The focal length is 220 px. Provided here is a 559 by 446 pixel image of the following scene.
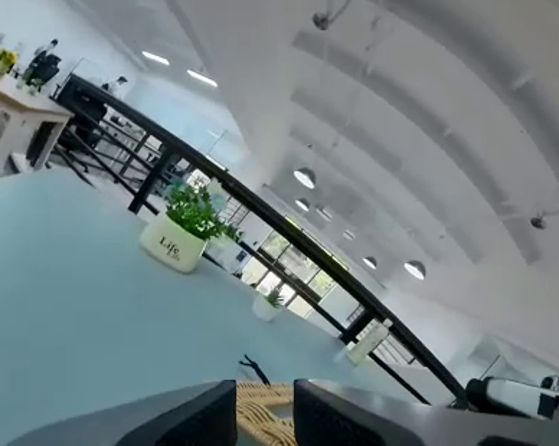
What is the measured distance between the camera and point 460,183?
3.250 metres

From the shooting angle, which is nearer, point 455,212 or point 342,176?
point 455,212

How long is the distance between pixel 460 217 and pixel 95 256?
5.167m

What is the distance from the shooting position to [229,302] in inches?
16.95

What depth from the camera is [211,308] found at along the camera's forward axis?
14.06 inches

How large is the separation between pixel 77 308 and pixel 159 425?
19.7 cm

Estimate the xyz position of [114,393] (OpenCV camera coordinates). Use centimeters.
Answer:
(-13.5, 13.1, 11.2)

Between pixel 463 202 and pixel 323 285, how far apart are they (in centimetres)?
414.6

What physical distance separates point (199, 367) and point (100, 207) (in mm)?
384

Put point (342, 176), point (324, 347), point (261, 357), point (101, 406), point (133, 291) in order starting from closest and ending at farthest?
point (101, 406) < point (133, 291) < point (261, 357) < point (324, 347) < point (342, 176)

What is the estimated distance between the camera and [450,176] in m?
3.337

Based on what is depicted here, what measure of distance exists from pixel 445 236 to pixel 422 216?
0.709 meters

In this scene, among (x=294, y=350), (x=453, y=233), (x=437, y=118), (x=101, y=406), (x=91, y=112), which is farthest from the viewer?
(x=453, y=233)

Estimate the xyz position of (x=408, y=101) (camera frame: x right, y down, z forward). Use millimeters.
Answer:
(1939, -1928, 3029)

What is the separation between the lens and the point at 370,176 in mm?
5043

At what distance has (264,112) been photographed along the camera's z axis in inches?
176.76

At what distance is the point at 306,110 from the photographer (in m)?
4.863

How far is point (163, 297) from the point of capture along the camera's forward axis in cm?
28.6

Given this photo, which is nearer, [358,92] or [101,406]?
[101,406]

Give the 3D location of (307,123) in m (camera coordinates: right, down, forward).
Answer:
(0.663, -2.369, 5.126)

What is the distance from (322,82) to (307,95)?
586 mm

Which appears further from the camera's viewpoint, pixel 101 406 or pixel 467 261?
pixel 467 261

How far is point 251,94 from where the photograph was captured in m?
3.768
